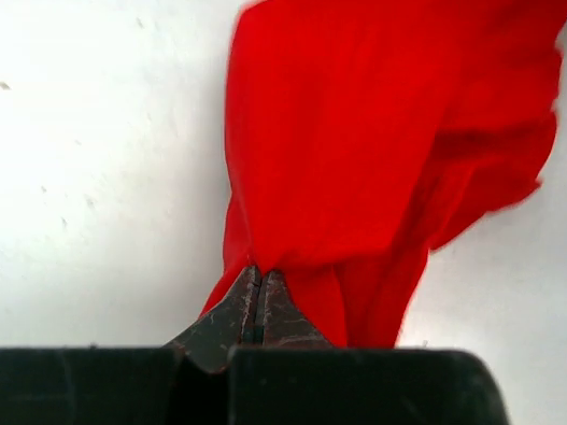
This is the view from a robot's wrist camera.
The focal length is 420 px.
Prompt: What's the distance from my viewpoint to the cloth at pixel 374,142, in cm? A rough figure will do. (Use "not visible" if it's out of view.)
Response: 26

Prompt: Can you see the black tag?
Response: No.

